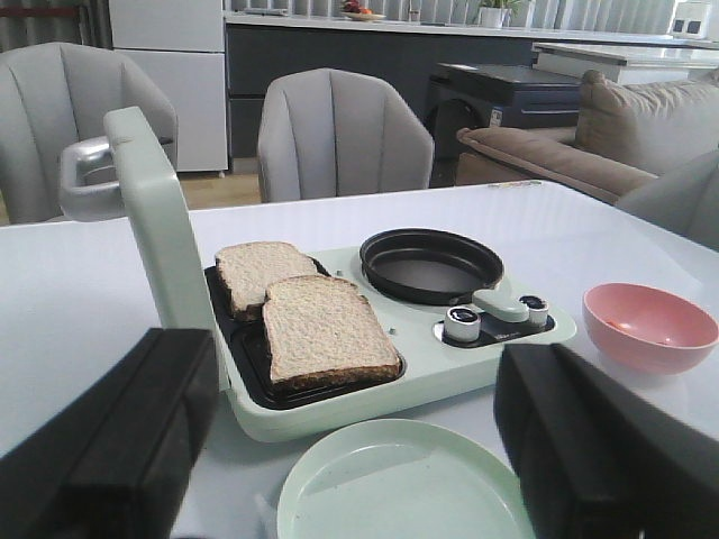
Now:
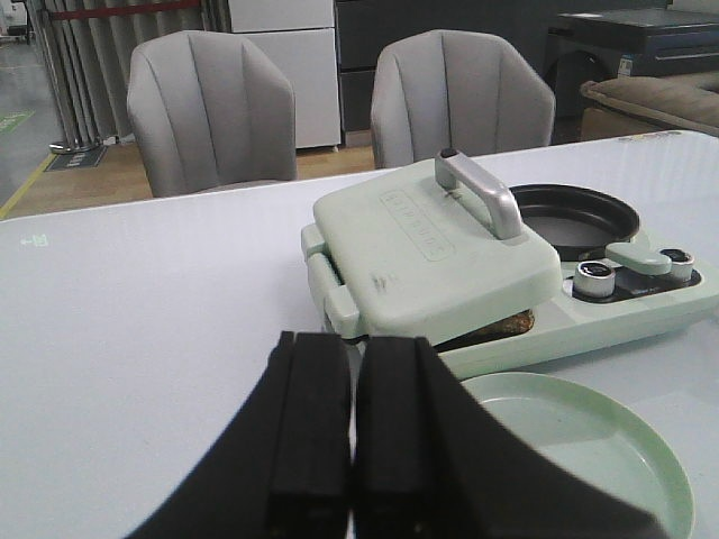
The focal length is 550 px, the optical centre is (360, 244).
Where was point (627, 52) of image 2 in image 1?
[498, 104]
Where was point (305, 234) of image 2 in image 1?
hidden
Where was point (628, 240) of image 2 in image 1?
[493, 287]
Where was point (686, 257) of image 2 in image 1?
[542, 304]
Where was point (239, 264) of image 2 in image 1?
[103, 303]
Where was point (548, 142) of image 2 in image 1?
[427, 183]
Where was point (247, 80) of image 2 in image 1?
[126, 100]
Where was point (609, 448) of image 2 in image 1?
[472, 493]
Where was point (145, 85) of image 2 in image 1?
[6, 97]
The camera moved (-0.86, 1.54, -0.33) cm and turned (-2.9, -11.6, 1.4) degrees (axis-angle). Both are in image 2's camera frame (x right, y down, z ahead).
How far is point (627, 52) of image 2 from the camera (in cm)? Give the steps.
Same point in image 1: (498, 104)
Lens distortion: small
Corrected for the turn = (498, 104) rotated by (2.9, 11.6, -1.4) degrees = (623, 57)
Shift in y = 57 − 52 = 5 px, too small to triangulate
Depth by eye ≈ 200.8 cm
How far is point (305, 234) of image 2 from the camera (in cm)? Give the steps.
Same point in image 1: hidden, so can't triangulate
Depth by eye ≈ 57.4 cm
